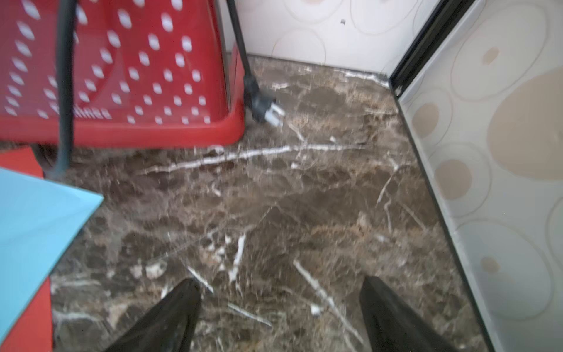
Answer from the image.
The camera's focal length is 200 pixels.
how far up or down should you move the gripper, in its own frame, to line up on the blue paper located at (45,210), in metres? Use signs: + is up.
-0.022
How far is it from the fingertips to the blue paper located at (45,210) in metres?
0.237
